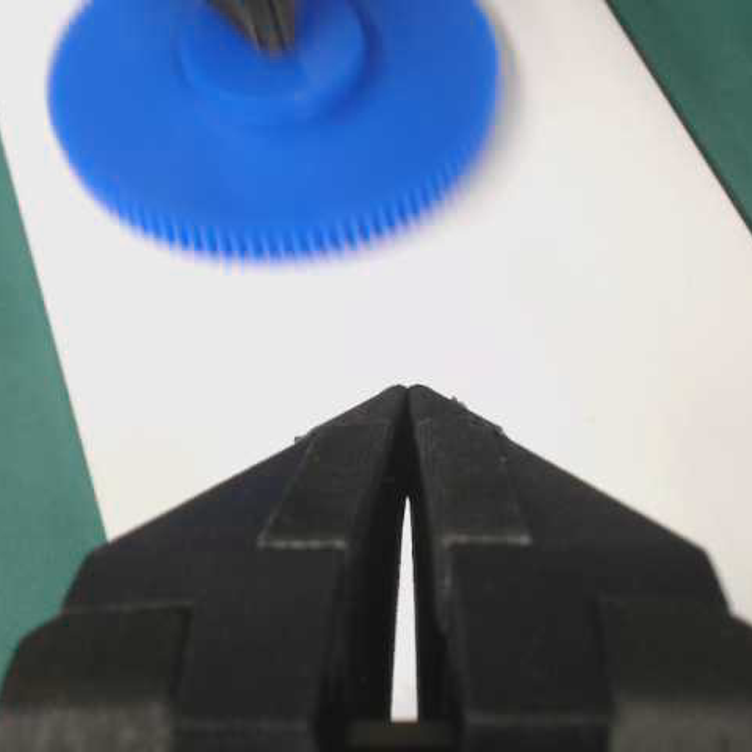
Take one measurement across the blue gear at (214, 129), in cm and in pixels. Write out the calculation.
Physical span ~ 14.7 cm
Opposite edges: (55, 129), (489, 129)
Apparent span = 489 - 55 = 434 px
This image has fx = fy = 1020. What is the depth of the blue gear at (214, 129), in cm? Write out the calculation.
Distance = focal length * physical span / apparent span = 1020 * 14.7 / 434 = 34.5 cm
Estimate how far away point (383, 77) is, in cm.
35.8
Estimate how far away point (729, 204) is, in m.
0.346
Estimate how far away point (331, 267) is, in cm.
33.7
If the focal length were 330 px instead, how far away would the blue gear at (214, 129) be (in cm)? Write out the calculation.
Distance = focal length * physical span / apparent span = 330 * 14.7 / 434 = 11.2 cm
